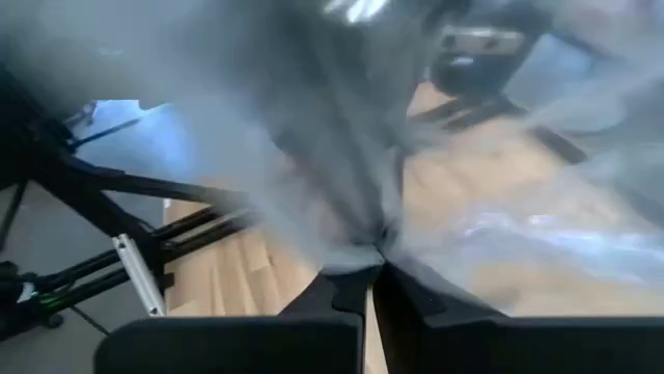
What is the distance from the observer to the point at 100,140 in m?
2.26

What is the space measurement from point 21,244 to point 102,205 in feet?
6.36

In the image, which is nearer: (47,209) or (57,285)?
(57,285)

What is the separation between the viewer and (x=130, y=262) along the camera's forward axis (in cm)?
53.5

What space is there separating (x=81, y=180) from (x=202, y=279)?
23.6cm

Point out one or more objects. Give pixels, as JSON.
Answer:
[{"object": "bag", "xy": [375, 248]}]

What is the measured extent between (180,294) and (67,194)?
0.739ft

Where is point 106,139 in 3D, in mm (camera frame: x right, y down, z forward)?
(-1572, -325, 2250)

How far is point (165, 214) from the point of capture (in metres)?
0.68

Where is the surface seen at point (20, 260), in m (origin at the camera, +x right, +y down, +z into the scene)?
(-1.657, 0.376, 1.731)

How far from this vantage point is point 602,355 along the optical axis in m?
0.04

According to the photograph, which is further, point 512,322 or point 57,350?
point 57,350

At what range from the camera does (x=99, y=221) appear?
49.7cm

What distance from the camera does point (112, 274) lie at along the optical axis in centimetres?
59.7

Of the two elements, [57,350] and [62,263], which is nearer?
[57,350]

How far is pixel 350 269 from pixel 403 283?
0.01 meters

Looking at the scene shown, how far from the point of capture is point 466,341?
43 mm

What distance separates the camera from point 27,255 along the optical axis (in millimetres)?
1747
